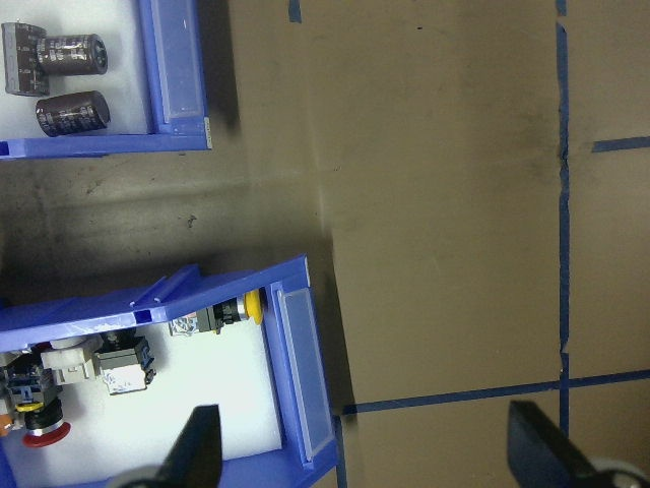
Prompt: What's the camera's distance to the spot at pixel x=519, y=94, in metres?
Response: 0.428 meters

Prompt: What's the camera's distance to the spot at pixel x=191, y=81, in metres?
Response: 0.368 meters

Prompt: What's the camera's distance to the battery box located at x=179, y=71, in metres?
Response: 0.362 meters

